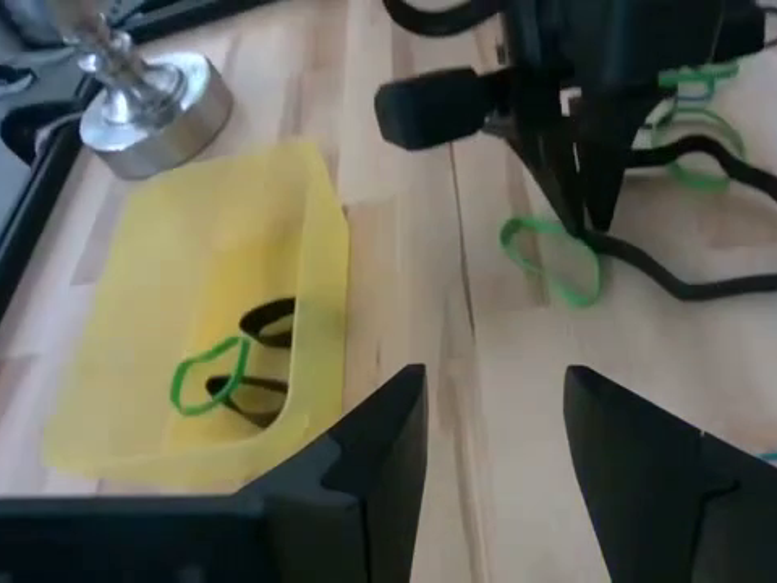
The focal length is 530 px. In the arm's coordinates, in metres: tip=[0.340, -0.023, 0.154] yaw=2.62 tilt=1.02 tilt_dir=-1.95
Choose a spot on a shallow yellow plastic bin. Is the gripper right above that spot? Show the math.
Shallow yellow plastic bin: pixel (230, 237)
Where the gripper would land: (553, 545)
Gap right in the image ≈ -0.196 m
Gap up in the image ≈ 0.205 m
Image right, in the arm's axes = (cos(yaw), sin(yaw)) = (cos(2.62), sin(2.62)) = (-0.867, 0.498)
Image up, in the arm's axes = (-sin(yaw), cos(yaw)) = (-0.498, -0.867)
Move = gap right × image right + gap up × image up = -0.196 × (-0.867, 0.498) + 0.205 × (-0.498, -0.867) = (0.068, -0.275) m
Target = tip + move = (0.340, -0.023) + (0.068, -0.275) = (0.408, -0.298) m
Distance to move = √(0.068² + (-0.275)²) = 0.283 m
Lined up (within 0.02 m)? 0.283 ≥ 0.02, so no
